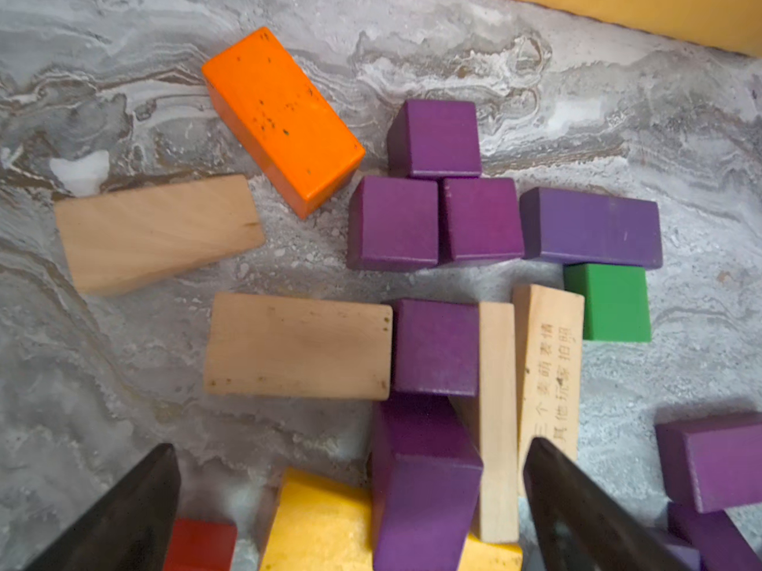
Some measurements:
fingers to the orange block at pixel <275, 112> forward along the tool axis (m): 0.081
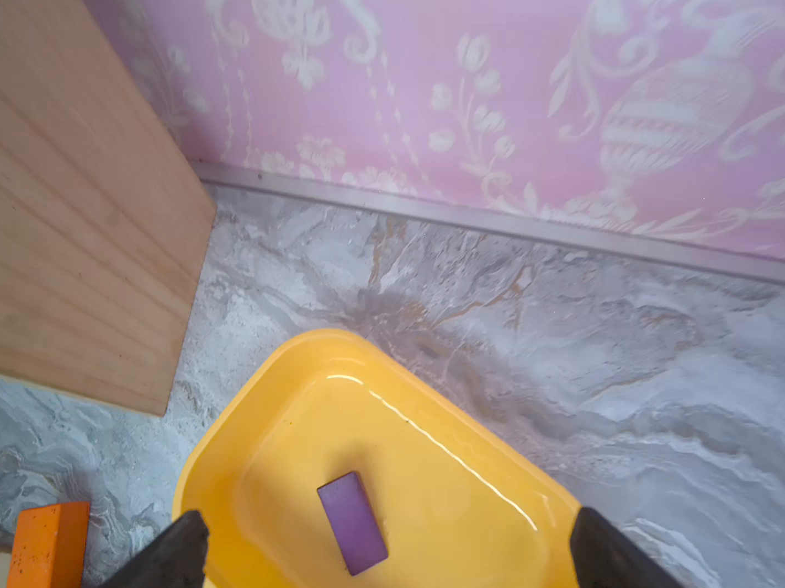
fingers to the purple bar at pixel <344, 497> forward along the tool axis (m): 0.119
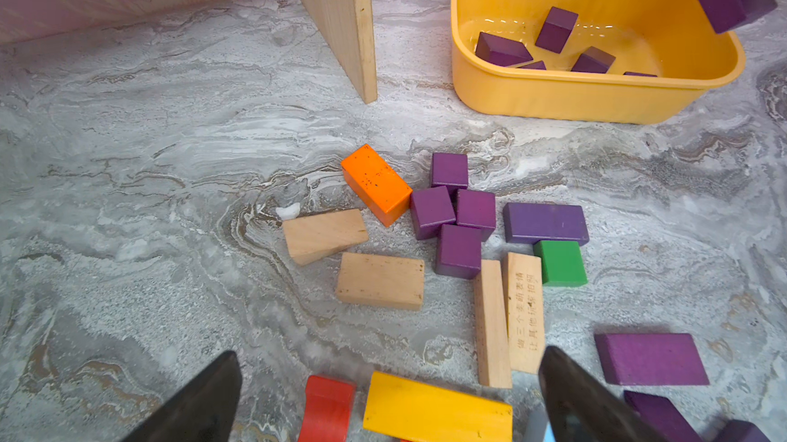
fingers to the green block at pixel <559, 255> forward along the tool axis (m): 0.125
